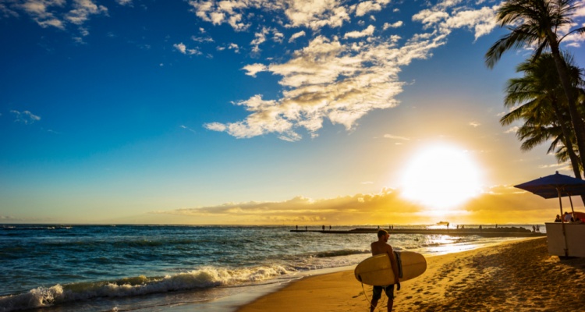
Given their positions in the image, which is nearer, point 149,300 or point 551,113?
point 149,300

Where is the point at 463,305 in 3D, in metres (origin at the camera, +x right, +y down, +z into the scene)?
(3.61, 3.15, 7.38)

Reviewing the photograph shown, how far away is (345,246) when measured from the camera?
37.9 meters

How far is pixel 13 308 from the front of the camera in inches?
432

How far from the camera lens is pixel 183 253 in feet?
93.5

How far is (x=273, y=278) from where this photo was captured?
17.1 m

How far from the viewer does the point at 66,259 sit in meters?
23.5

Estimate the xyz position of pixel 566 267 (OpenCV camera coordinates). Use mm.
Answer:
(7207, 2922, 9211)

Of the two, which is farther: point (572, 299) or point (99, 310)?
point (99, 310)

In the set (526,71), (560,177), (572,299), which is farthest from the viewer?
(526,71)

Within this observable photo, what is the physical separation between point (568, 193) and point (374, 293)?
908 centimetres

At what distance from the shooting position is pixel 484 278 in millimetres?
9805

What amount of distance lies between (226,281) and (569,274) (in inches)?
494

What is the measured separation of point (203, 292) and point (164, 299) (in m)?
1.73

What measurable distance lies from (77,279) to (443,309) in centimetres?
1576

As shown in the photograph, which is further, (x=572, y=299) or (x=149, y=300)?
(x=149, y=300)

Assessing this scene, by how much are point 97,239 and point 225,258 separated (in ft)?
105

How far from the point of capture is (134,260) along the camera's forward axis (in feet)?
79.5

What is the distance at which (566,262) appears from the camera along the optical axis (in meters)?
9.74

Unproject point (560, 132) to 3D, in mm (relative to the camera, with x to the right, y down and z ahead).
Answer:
(18578, -1596, 24297)

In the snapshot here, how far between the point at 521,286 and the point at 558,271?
1655mm

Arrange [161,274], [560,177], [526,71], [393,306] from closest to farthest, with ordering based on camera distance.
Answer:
[393,306] < [560,177] < [161,274] < [526,71]

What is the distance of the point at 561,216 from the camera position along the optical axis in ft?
33.3
